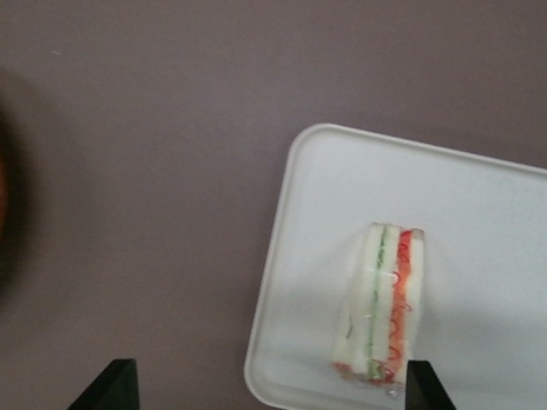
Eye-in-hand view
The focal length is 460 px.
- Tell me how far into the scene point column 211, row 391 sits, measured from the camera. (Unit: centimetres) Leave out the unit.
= 43.6
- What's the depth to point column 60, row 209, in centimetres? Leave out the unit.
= 45.0
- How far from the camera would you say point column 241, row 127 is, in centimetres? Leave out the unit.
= 42.7
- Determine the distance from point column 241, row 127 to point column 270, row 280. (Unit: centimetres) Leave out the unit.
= 14.4
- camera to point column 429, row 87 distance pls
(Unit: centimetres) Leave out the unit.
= 40.3
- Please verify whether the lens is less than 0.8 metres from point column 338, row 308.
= yes
